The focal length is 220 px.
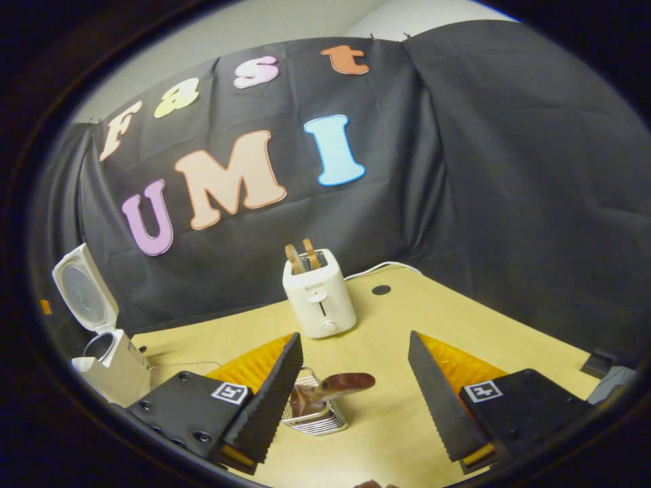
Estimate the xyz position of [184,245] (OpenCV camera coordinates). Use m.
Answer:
(-0.531, 0.000, 0.691)

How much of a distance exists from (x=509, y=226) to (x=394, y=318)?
599mm

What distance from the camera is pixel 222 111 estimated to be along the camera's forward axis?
62.4 centimetres

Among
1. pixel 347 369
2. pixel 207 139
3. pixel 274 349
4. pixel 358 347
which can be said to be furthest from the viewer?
pixel 207 139

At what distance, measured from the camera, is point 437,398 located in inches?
2.68

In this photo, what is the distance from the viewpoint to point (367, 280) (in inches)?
27.09

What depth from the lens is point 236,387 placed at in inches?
2.69

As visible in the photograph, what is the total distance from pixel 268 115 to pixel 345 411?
3.195 ft

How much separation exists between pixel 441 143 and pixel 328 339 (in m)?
0.956

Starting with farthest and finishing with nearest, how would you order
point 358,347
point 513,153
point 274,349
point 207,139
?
point 207,139 → point 513,153 → point 358,347 → point 274,349

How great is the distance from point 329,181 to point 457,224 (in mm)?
581

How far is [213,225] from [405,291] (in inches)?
26.51

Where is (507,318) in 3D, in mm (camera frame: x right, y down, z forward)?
(364, 175, 301)

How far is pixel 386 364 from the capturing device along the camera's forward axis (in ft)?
1.058

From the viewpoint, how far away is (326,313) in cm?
42.1

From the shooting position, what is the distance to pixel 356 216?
74.9cm

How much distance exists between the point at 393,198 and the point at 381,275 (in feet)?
1.059

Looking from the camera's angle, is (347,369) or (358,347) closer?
(347,369)

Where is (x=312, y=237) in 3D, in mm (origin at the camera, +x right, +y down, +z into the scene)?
(-44, -25, 759)

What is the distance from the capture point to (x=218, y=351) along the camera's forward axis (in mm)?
462

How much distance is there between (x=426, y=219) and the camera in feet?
2.589

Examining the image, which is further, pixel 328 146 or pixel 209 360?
pixel 328 146
